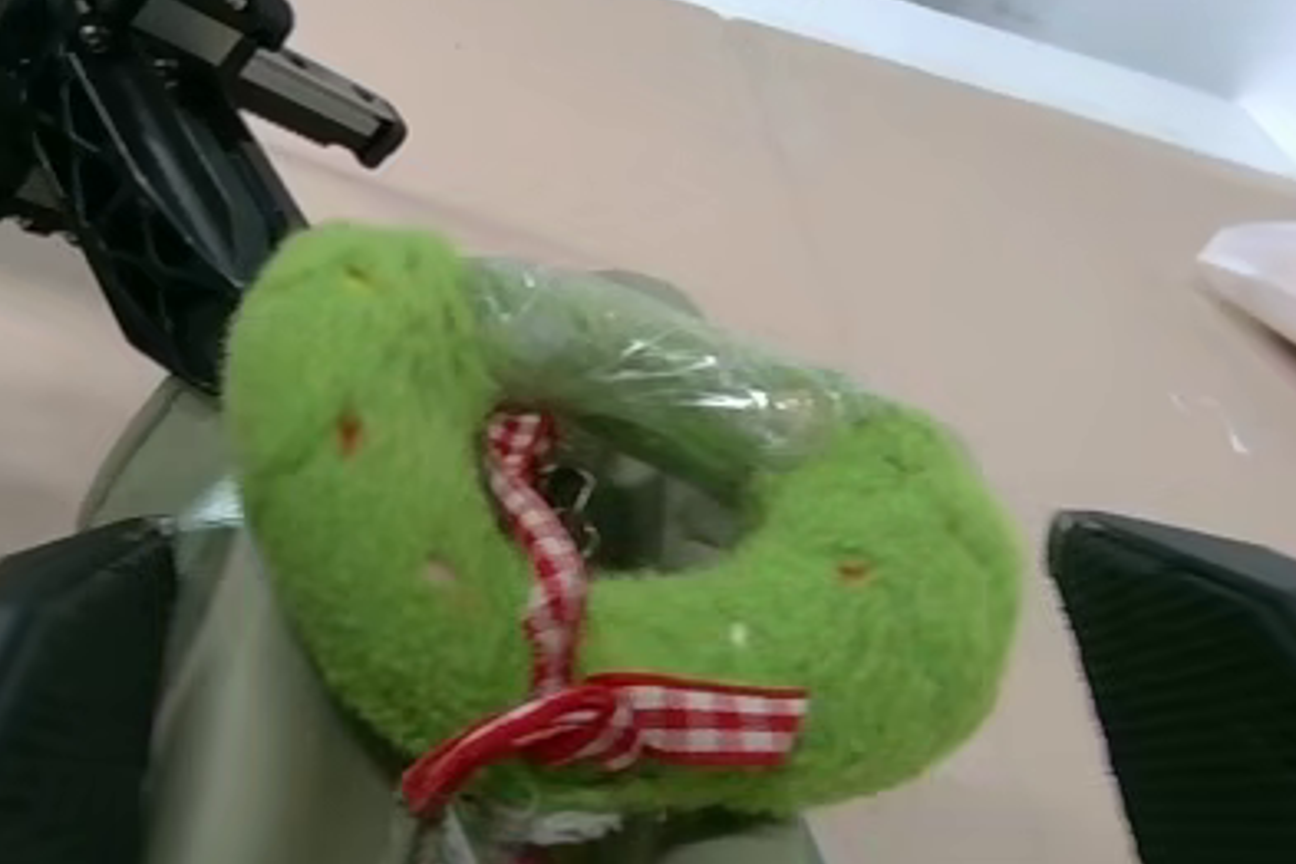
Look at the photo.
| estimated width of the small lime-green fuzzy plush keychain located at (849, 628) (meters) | 0.040 |
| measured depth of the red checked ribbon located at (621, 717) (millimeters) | 95 |
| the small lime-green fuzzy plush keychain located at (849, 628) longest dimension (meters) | 0.062 |
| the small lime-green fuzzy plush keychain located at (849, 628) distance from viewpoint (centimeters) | 10.0 |
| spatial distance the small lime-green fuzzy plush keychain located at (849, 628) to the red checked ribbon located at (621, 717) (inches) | 0.8 |
